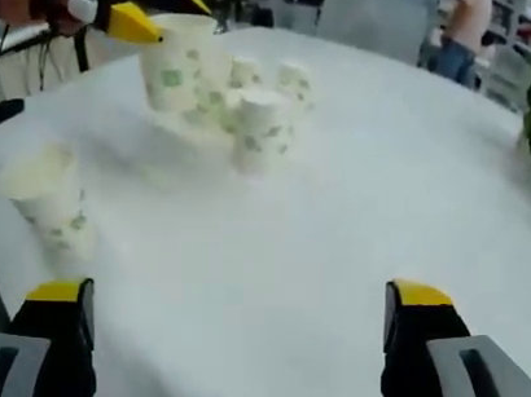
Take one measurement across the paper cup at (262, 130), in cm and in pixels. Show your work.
Actual span ~ 6.4 cm
Endpoints: (235, 133), (293, 128)
Span in the image = sqrt((293 - 235)**2 + (133 - 128)**2) = 58 px
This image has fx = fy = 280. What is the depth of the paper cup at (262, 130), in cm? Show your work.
Depth = focal length * actual span / span in the image = 280 * 6.4 / 58 = 30.9 cm
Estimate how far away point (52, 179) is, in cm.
19.7
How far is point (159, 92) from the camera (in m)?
0.240
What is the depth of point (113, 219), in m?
0.247
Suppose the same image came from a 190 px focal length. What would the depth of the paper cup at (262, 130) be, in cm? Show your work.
Depth = focal length * actual span / span in the image = 190 * 6.4 / 58 = 21.0 cm
